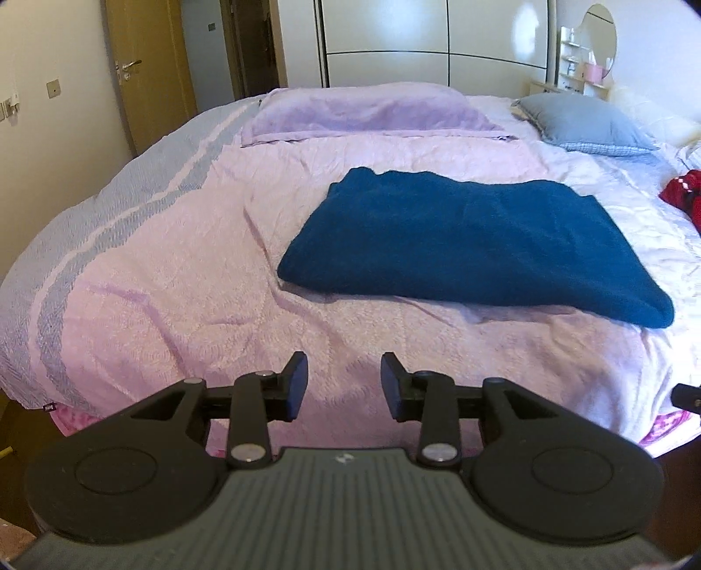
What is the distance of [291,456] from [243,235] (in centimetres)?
39.1

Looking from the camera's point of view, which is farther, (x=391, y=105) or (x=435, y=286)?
(x=391, y=105)

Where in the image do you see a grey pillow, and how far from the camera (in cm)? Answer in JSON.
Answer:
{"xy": [582, 122], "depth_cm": 66.7}

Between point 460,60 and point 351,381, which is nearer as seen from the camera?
point 351,381

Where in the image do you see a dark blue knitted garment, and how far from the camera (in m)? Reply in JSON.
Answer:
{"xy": [473, 236], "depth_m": 0.325}

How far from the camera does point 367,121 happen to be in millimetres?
745

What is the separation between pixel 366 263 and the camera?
299mm

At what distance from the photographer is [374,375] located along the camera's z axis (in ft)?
0.778

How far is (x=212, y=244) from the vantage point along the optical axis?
1.313ft

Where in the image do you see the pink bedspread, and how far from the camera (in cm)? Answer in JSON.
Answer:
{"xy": [184, 280], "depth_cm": 33.5}

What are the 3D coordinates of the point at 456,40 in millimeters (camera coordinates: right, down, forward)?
(656, -1474, 1474)

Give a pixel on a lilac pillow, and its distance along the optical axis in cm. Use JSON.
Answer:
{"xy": [368, 112], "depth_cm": 73.8}

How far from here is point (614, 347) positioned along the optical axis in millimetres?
225

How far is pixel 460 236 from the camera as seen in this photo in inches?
12.86

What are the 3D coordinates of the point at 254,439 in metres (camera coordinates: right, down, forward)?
(-0.021, 0.034, 0.065)

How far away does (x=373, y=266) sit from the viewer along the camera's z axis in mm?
296

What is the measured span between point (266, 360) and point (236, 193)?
14.53 inches

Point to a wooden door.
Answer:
[145, 74]

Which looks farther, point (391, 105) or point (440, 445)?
point (391, 105)

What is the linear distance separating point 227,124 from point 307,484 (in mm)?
957

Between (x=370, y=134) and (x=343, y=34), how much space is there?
4.503 ft

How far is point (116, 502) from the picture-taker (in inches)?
1.49
